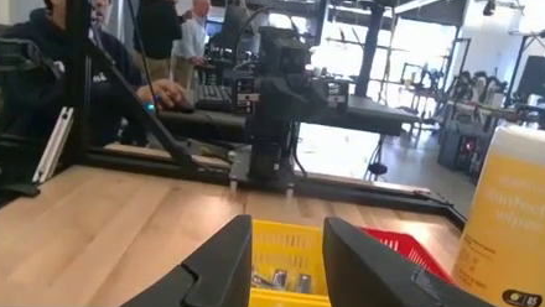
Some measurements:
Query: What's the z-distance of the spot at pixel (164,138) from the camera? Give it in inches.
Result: Looks like 29.5in.
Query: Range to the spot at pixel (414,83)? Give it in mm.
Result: Around 4965mm.
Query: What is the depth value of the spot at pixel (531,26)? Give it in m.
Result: The camera is 4.873m from the spot at pixel (531,26).
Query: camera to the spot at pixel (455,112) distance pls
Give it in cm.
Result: I'd say 480.8cm.
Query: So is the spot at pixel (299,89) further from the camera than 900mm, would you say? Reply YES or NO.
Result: NO.
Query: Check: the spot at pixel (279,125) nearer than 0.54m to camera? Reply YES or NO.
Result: NO.
